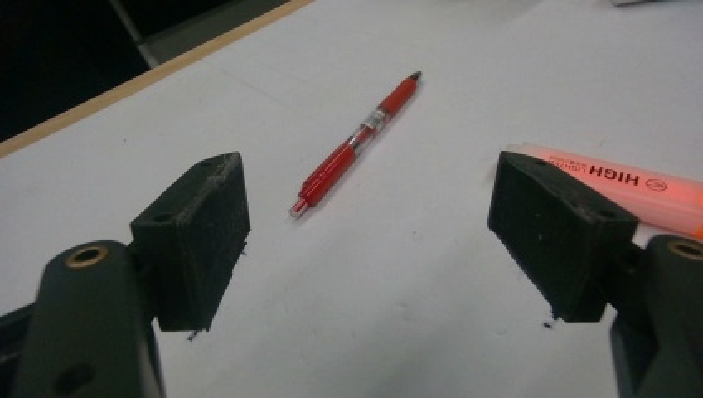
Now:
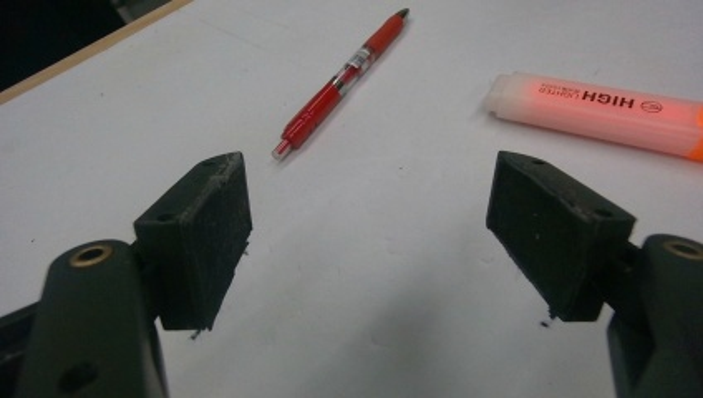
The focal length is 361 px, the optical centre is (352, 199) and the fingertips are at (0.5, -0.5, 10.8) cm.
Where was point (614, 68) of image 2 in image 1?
[618, 141]
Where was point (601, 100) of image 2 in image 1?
[607, 175]
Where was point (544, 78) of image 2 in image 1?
[553, 151]
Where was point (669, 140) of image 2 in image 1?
[674, 218]
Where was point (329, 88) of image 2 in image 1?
[345, 148]
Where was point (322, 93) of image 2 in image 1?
[338, 153]
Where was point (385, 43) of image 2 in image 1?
[399, 105]
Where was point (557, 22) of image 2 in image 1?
[562, 92]
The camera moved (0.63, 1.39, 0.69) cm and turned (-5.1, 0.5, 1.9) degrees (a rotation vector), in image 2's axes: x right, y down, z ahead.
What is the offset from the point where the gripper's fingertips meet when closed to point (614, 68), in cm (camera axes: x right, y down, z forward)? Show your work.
In image 1: (618, 141)
Lens distortion: small
Corrected for the turn = (618, 141) rotated by (5.1, -0.5, -1.9) degrees = (616, 99)
Disparity in y = 99 − 68 = 31 px
Pixels from centre = 99 − 199 = -100 px
Depth = (focal length × move down − pixels from centre × move ahead) / disparity = (361 × 1.39 − (-100) × 0.69) / 31 = (501.79 − (-69)) / 31 = 570.79 / 31 = 18.4 cm
Right of the camera ≈ 13.5 cm
Down from the camera ≈ -6.8 cm
Offset = (right, down, depth) − fingertips = (13.5, -6.8, 18.4) − (0.5, -0.5, 10.8) = (13.0, -6.3, 7.6) cm
Between the fingers? no
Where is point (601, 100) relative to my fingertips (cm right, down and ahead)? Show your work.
In image 1: (607, 175)
Lens distortion: small
Corrected for the turn = (607, 175) rotated by (5.1, -0.5, -1.9) degrees = (604, 134)
Disparity in y = 134 − 100 = 34 px
Pixels from centre = 134 − 199 = -65 px
Depth = (focal length × move down − pixels from centre × move ahead) / disparity = (361 × 1.39 − (-65) × 0.69) / 34 = (501.79 − (-44.85)) / 34 = 546.64 / 34 = 16.1 cm
Right of the camera = (x − centre x) × depth / focal length = (601 − 352) × 16.1 / 361 = 11.1 cm
Down from the camera = (y − centre y) × depth / focal length = (100 − 199) × 16.1 / 361 = -4.4 cm
Offset = (right, down, depth) − fingertips = (11.1, -4.4, 16.1) − (0.5, -0.5, 10.8) = (10.6, -3.9, 5.3) cm
Between the fingers? no
